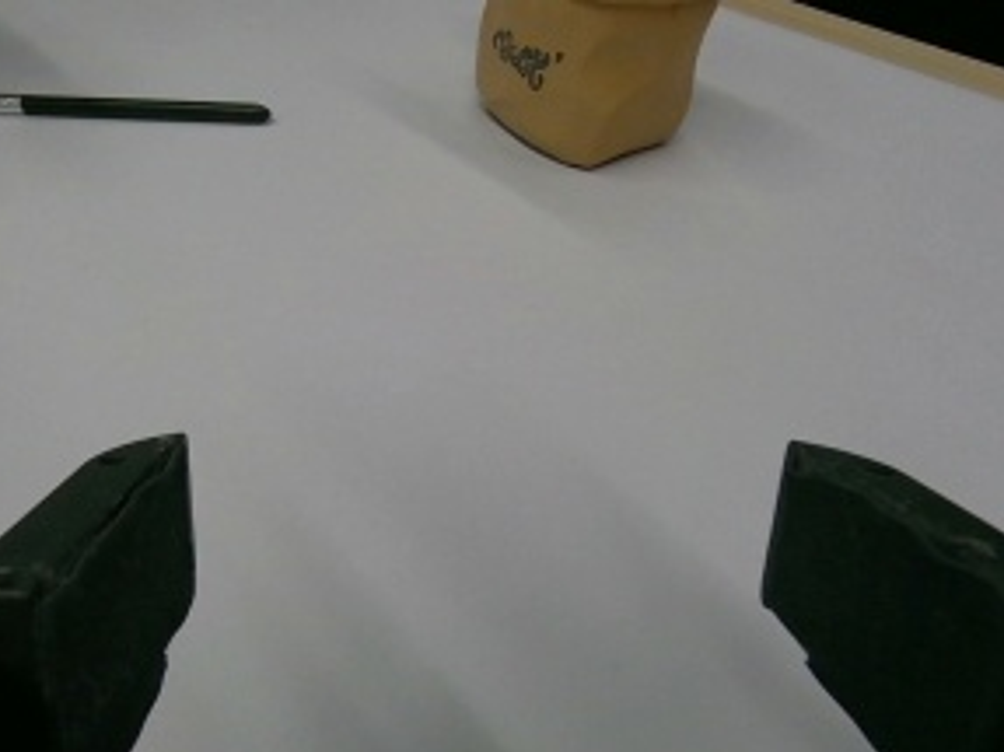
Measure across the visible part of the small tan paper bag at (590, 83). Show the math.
Real size ≈ 7.7 cm
Endpoints: (481, 83), (690, 83)
Size in pixels = 690 − 481 = 209 px
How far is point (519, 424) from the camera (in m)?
0.20
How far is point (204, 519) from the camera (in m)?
0.18
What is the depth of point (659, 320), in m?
0.23
